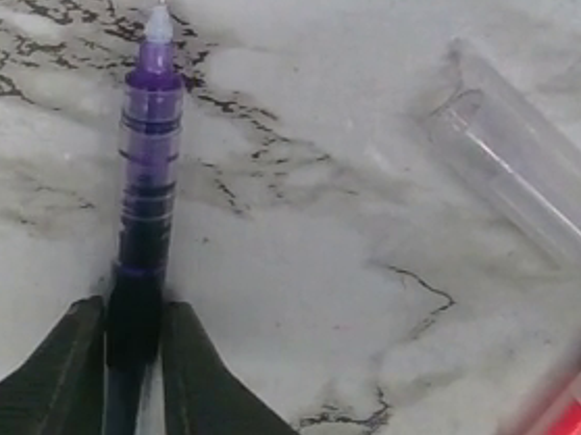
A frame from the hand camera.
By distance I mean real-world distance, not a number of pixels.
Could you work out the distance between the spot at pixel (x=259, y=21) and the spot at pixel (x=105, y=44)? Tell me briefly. Close to 2.4 centimetres.
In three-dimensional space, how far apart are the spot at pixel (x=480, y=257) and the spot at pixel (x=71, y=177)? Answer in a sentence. I get 7.2 centimetres.
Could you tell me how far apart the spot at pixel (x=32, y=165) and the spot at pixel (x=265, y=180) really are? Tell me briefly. Somewhere around 4.0 centimetres.
